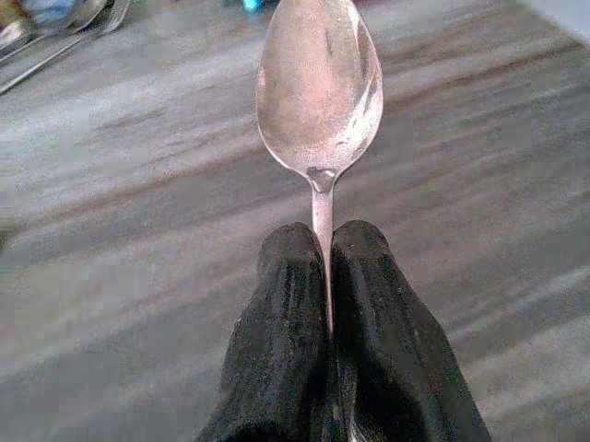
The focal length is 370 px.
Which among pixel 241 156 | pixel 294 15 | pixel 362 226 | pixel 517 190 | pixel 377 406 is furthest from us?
pixel 241 156

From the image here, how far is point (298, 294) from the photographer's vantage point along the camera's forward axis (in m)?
0.068

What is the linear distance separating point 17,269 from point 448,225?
19.4 centimetres

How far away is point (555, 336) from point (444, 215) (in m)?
0.058

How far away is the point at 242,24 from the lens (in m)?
0.302

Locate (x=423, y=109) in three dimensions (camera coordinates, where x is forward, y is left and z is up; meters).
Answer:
(0.202, -0.073, 0.058)

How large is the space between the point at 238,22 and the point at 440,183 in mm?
230

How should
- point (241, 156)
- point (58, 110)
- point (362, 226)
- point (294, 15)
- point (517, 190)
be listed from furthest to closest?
1. point (58, 110)
2. point (241, 156)
3. point (517, 190)
4. point (294, 15)
5. point (362, 226)

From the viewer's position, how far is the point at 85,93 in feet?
0.879

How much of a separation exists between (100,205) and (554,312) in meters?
0.203

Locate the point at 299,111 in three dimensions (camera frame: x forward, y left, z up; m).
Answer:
(0.119, -0.002, 0.033)

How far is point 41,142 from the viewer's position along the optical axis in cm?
23.6

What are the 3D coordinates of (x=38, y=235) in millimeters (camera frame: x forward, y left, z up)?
(183, 126, -10)

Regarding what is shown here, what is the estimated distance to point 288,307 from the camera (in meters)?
0.065

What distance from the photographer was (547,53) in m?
0.217

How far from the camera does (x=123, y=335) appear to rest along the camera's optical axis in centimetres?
14.3

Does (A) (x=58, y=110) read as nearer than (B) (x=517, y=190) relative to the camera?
No

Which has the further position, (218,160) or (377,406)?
(218,160)

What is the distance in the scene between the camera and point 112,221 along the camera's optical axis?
0.182 m

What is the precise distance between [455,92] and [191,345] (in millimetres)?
189

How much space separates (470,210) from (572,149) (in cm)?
6.2

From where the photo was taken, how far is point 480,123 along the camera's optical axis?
0.188m

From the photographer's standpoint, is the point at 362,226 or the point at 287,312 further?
the point at 362,226
